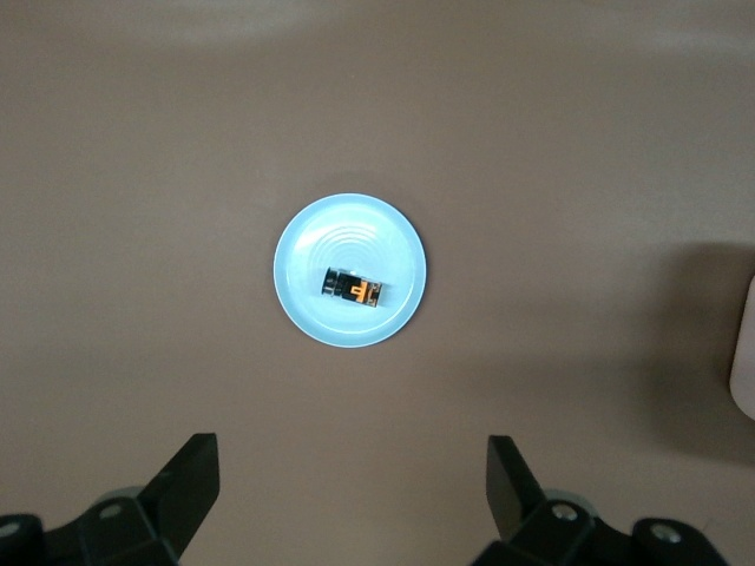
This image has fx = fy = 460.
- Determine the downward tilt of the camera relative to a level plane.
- 84°.
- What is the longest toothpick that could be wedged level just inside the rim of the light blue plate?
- 17 cm.
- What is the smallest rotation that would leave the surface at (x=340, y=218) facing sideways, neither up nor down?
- 83°.
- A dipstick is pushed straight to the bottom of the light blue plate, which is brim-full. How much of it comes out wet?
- 1 cm.
